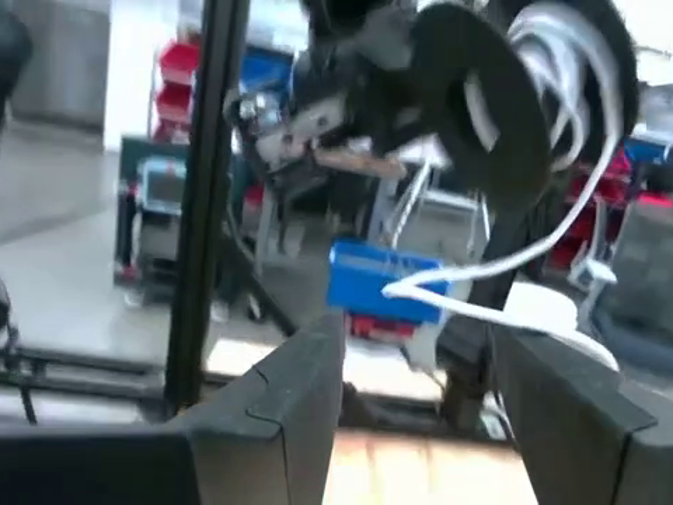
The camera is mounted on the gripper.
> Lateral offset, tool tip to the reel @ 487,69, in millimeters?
21 mm right, roughly.
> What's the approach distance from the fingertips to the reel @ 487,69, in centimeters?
4.9 cm.
